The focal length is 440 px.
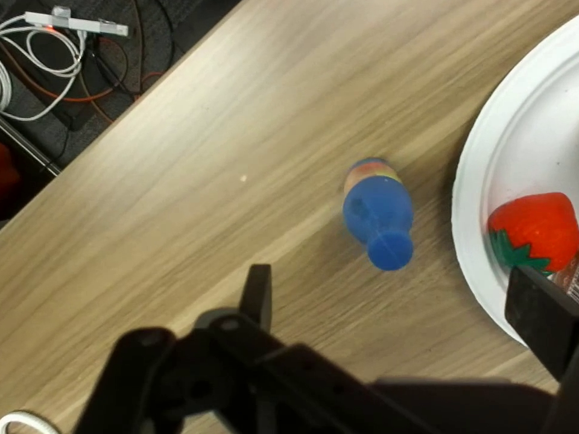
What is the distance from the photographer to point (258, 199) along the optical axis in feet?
0.911

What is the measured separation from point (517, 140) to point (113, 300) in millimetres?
279

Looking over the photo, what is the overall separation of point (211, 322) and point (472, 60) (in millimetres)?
206

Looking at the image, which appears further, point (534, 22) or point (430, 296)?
point (430, 296)

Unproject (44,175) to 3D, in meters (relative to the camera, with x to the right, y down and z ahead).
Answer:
(-0.752, -0.127, 1.395)

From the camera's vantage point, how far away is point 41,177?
139.8 centimetres

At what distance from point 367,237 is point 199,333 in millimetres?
85

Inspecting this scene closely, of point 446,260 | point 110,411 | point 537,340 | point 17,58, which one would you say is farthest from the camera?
point 17,58

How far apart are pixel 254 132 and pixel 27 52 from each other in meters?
1.405

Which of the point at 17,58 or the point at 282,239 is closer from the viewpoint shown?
the point at 282,239

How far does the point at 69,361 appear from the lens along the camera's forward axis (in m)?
0.334

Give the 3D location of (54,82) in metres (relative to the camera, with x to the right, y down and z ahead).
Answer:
(-0.714, -0.409, 1.384)

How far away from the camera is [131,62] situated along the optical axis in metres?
1.341

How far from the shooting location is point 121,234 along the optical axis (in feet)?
0.970

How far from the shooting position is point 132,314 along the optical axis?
314 mm

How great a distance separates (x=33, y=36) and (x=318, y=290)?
4.690ft

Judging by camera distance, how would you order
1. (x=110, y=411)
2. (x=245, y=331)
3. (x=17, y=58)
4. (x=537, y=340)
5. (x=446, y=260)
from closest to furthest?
(x=110, y=411) → (x=245, y=331) → (x=537, y=340) → (x=446, y=260) → (x=17, y=58)

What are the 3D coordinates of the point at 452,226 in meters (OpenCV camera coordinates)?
(0.101, 0.006, 0.269)

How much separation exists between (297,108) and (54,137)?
56.09 inches

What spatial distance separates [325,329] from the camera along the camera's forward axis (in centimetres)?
30.2

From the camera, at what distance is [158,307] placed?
1.019 ft

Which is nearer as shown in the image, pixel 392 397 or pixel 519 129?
pixel 392 397

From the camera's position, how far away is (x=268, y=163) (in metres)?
0.269
